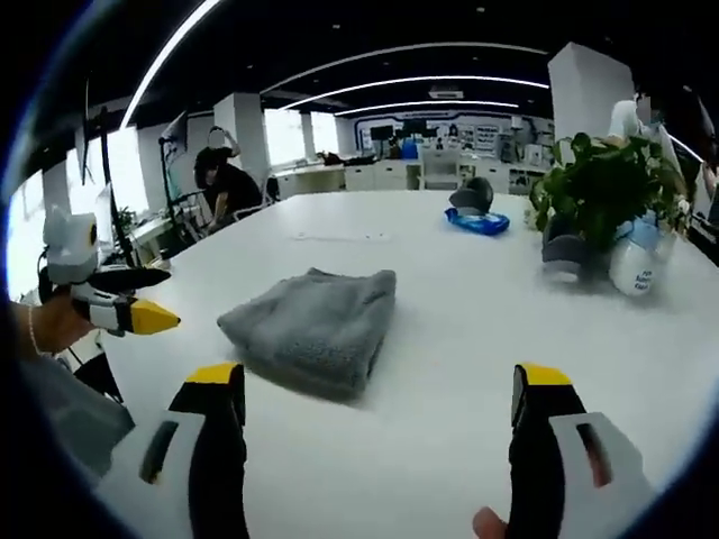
Question: quick q: the surface at (184, 347) farther from cam than the surface at (469, 270)? True or false?
Answer: false

Question: quick q: the surface at (199, 336) farther from cam than the surface at (425, 254)? True or false?
Answer: false

Question: quick q: the surface at (369, 115) farther from cam than the surface at (196, 281)? True or false?
Answer: true

Question: Compute the depth of the surface at (390, 165) in camera coordinates.
Answer: 2634 millimeters

